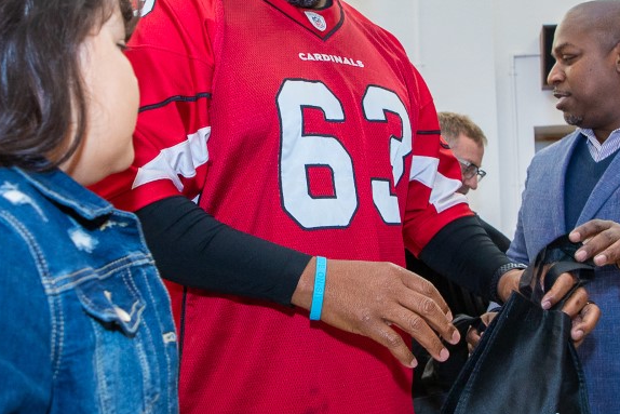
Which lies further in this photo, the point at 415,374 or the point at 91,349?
the point at 415,374

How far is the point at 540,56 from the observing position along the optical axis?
647cm

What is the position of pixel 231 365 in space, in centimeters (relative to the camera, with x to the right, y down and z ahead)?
(-13, 26, 158)

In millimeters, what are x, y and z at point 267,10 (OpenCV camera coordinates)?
(-77, -352, 1780)

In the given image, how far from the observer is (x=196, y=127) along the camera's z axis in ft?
5.25

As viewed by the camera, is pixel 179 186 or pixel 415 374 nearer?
pixel 179 186

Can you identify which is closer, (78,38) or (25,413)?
(25,413)

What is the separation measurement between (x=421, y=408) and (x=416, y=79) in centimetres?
67

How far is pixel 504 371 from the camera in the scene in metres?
1.74

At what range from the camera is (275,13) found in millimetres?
1787

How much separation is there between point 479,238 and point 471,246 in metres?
0.03

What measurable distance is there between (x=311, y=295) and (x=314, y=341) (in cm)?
14

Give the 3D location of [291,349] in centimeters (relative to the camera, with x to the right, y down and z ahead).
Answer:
(-3, 23, 158)

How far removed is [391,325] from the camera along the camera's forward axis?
148 cm

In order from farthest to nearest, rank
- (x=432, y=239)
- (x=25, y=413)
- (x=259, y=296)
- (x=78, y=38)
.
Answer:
(x=432, y=239), (x=259, y=296), (x=78, y=38), (x=25, y=413)

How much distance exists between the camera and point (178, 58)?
5.25 feet

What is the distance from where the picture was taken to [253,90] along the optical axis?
1649mm

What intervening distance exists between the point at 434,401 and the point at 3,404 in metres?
1.36

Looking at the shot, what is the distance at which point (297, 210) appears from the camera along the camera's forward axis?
1630 mm

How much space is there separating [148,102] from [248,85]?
180 mm

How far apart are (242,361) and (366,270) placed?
10.4 inches

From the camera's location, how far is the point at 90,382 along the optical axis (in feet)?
2.73

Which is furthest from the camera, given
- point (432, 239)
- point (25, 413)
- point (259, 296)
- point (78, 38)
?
point (432, 239)
